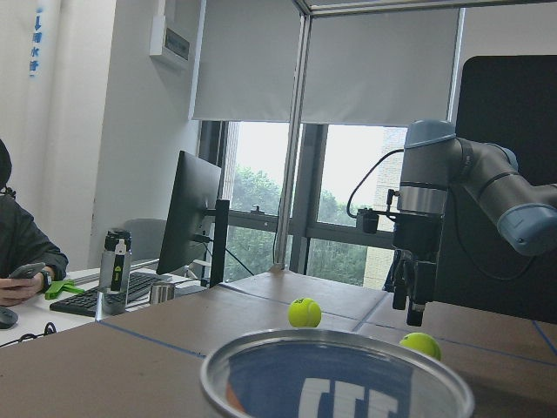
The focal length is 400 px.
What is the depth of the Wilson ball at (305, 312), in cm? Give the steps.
Actual size ≈ 6.3 cm
Edge pixels: (288, 312), (320, 312)
Size in pixels = 320 - 288 = 32 px
Distance from the camera = focal length * actual size / size in pixels = 400 * 6.3 / 32 = 78.8 cm
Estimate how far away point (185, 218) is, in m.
1.11
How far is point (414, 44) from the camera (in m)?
2.43
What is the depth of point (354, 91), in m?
2.54
